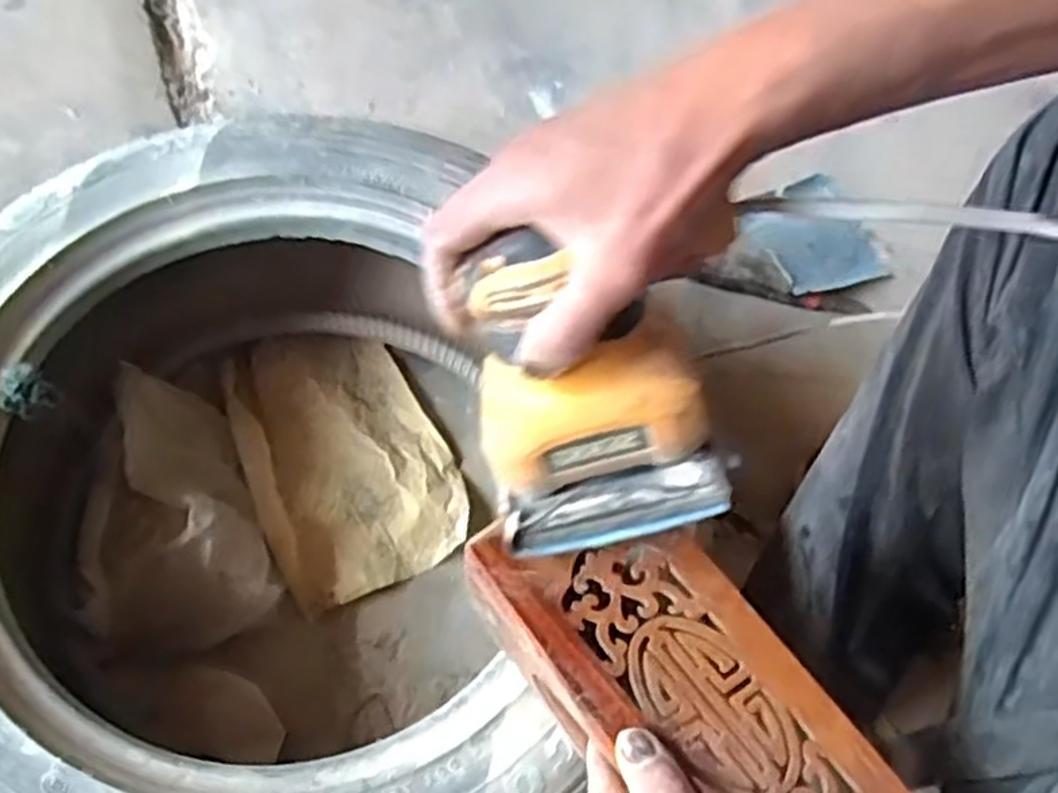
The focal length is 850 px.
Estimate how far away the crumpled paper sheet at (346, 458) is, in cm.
78.0
